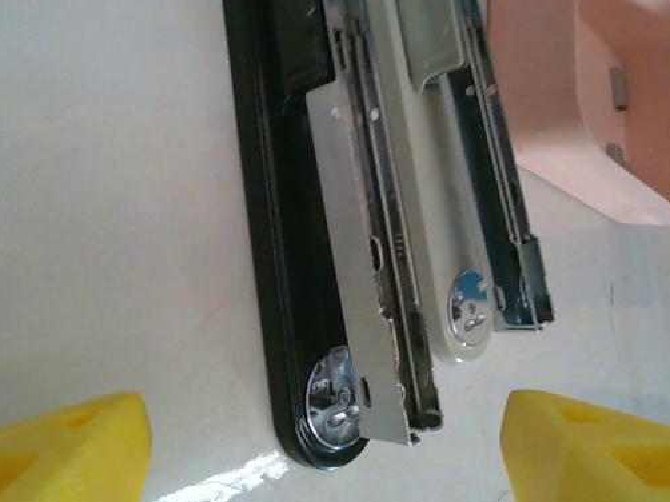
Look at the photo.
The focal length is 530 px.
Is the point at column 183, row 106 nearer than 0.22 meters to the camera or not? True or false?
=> true
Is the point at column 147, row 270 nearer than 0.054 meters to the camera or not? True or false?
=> false
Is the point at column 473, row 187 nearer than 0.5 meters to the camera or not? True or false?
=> true
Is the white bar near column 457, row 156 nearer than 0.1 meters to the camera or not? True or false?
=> false
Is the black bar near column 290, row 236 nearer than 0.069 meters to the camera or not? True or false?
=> false
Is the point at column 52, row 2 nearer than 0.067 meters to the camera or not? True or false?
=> false
